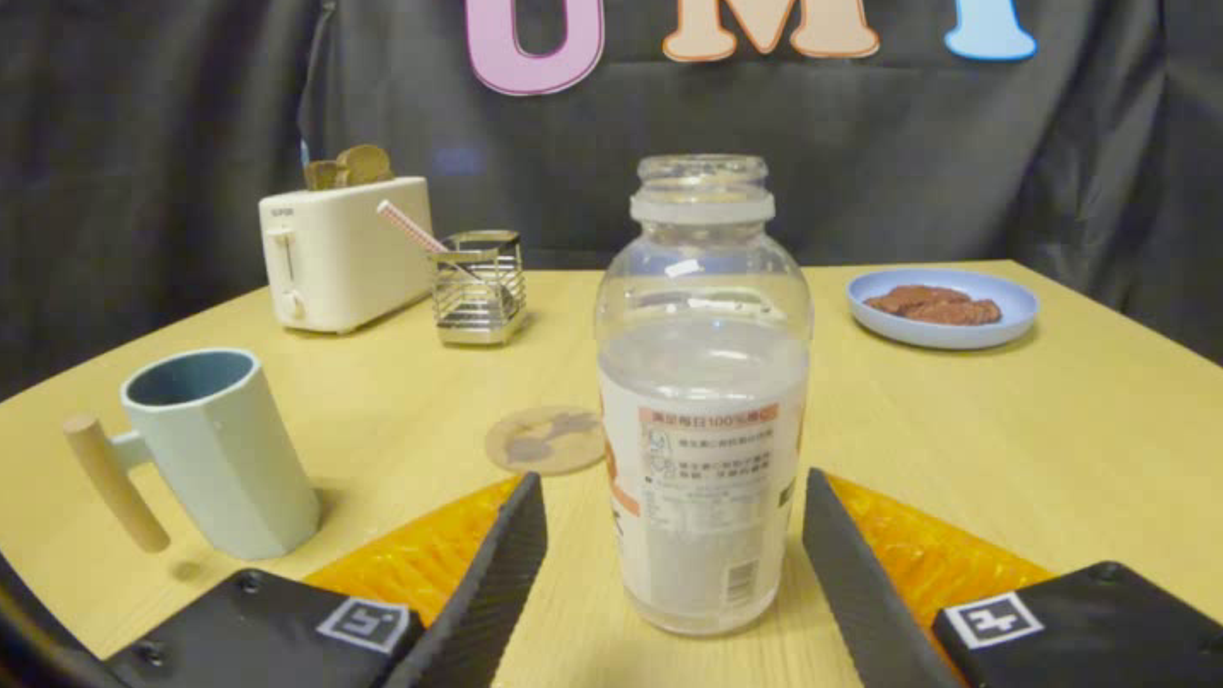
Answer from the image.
[INFO] true width of the bottle (inches): 2.0
[INFO] the bottle at (704, 309) to the blue plate at (986, 289) straight line (inches): 20.2
